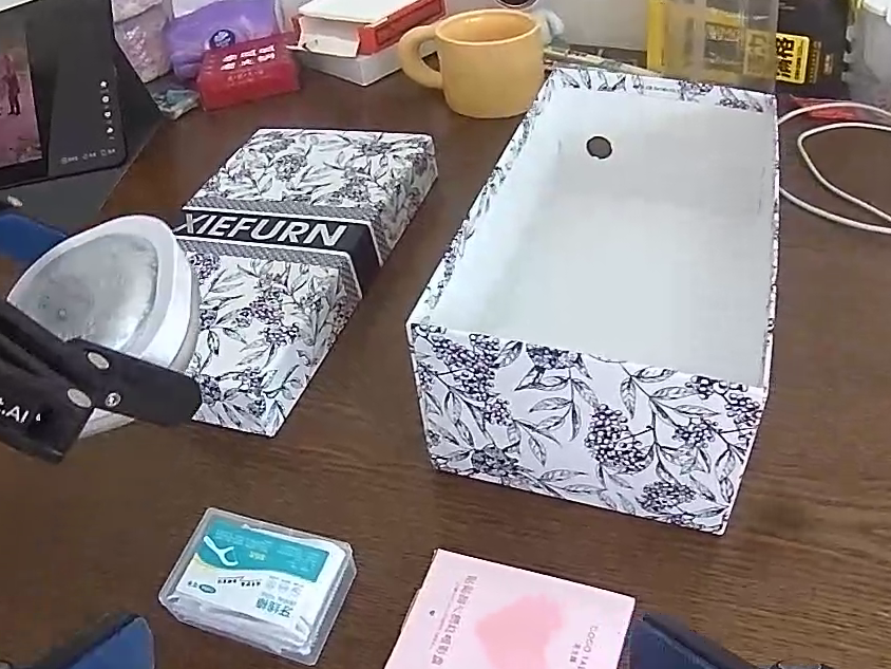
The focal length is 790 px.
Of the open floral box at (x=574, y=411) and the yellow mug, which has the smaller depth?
The open floral box.
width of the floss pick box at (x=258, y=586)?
5.8 cm.
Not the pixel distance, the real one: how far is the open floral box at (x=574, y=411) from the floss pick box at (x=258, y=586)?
16.2 cm.
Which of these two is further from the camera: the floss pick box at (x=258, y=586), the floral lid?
The floral lid.
